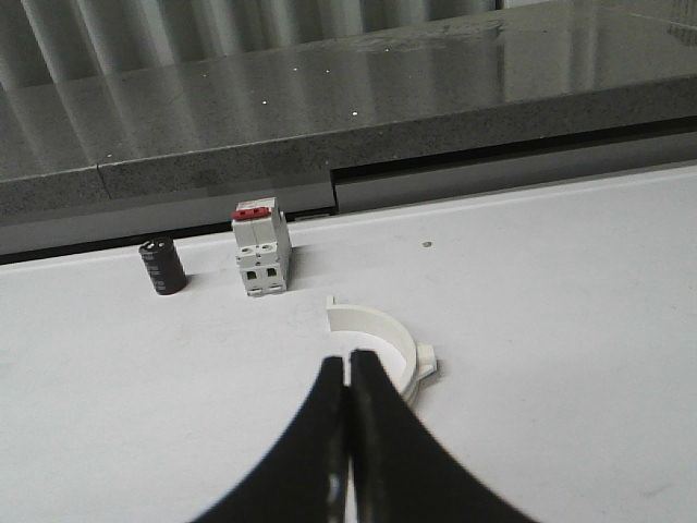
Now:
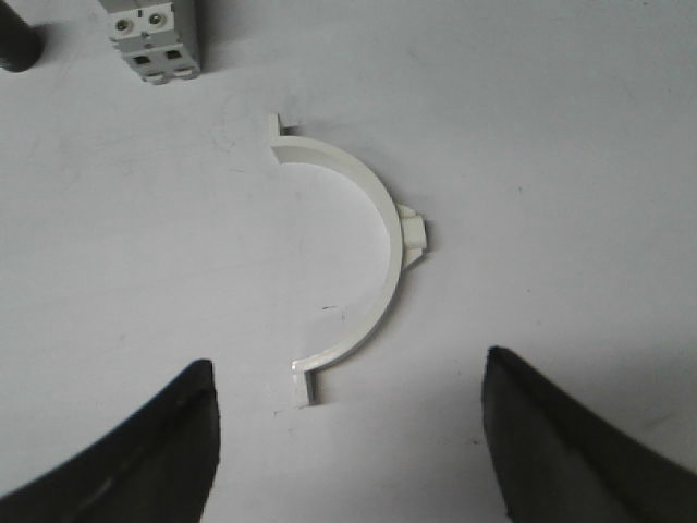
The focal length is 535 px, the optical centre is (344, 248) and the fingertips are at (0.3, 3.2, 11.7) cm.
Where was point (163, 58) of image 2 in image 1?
[265, 274]
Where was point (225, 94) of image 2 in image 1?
[300, 299]
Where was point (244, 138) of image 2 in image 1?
[308, 320]
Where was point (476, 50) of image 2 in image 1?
[472, 274]
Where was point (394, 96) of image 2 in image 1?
[416, 296]
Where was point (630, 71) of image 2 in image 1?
[581, 281]
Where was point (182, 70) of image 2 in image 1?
[274, 286]
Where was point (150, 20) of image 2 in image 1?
[263, 247]
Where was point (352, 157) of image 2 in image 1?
[384, 313]
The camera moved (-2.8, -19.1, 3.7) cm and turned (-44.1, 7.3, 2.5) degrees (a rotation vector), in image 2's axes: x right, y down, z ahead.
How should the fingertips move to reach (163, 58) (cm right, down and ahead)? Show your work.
Match in image 1: (265, 274)
Lens distortion: small
Without the rotation = (265, 274) rotated by (44.1, -7.3, -2.5) degrees = (141, -224)
Parallax in y = -224 - 58 = -282 px
Pixels from centre = -224 - 248 = -472 px
Depth = (focal length · move down - pixels from centre · move ahead) / parallax = (535 · (-19.1) - (-472) · 3.7) / (-282) = (-10218.5 - (-1746.4)) / (-282) = -8472.1 / (-282) = 30.0 cm
Right of the camera = (x - centre x) · depth / focal length = (163 - 344) · 30.0 / 535 = -10.1 cm
Down from the camera = (y - centre y) · depth / focal length = (58 - 248) · 30.0 / 535 = -10.7 cm
From the fingertips = (right, down, depth) - fingertips = (-10.1, -10.7, 30.0) - (0.3, 3.2, 11.7) = (-10.4, -13.9, 18.3) cm
Between the fingers? no
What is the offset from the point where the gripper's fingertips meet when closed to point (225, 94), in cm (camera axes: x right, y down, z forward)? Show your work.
Match in image 1: (300, 299)
Lens distortion: small
Without the rotation = (300, 299) rotated by (44.1, -7.3, -2.5) degrees = (196, -180)
Parallax in y = -180 - 94 = -274 px
Pixels from centre = -180 - 248 = -428 px
Depth = (focal length · move down - pixels from centre · move ahead) / parallax = (535 · (-19.1) - (-428) · 3.7) / (-274) = (-10218.5 - (-1583.6)) / (-274) = -8634.9 / (-274) = 31.5 cm
Right of the camera = (x - centre x) · depth / focal length = (225 - 344) · 31.5 / 535 = -7.0 cm
Down from the camera = (y - centre y) · depth / focal length = (94 - 248) · 31.5 / 535 = -9.1 cm
From the fingertips = (right, down, depth) - fingertips = (-7.0, -9.1, 31.5) - (0.3, 3.2, 11.7) = (-7.3, -12.3, 19.8) cm
Between the fingers? no
